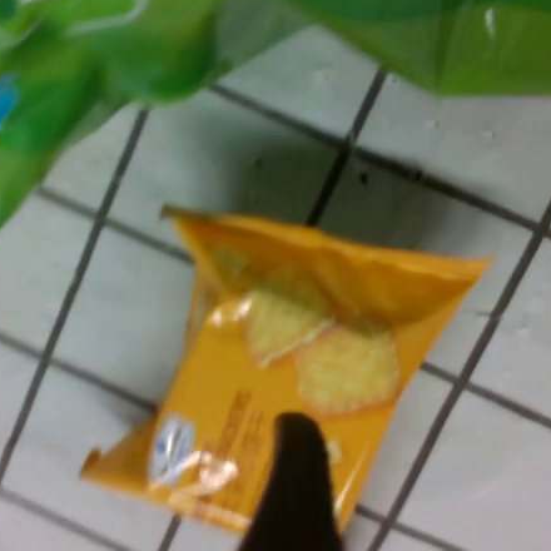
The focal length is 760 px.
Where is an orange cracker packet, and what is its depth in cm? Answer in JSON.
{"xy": [314, 324], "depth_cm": 15.4}
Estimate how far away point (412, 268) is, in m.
0.16
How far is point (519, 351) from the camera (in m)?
0.18
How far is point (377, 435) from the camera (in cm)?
16.1
